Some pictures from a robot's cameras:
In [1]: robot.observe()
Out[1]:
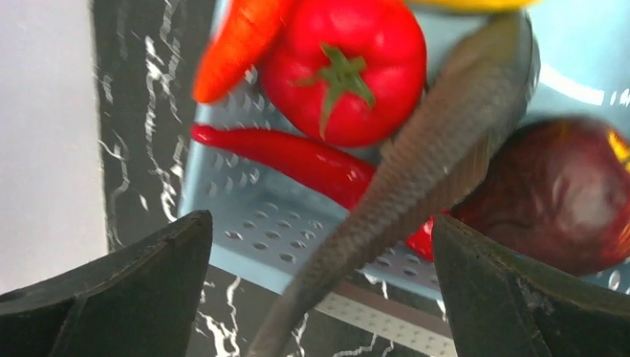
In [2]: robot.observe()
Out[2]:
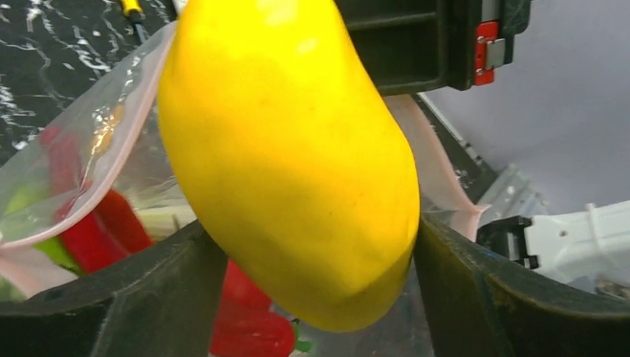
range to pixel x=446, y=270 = 110 mm
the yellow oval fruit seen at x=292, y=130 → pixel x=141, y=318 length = 49 mm
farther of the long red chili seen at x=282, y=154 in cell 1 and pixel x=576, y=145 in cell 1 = the long red chili seen at x=282, y=154 in cell 1
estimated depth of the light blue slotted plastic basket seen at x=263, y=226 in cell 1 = 223 mm
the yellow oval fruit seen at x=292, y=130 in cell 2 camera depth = 90 mm
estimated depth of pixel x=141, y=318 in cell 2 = 82 mm
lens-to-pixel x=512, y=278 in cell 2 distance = 85 mm
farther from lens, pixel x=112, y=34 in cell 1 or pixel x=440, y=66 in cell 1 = pixel x=112, y=34 in cell 1
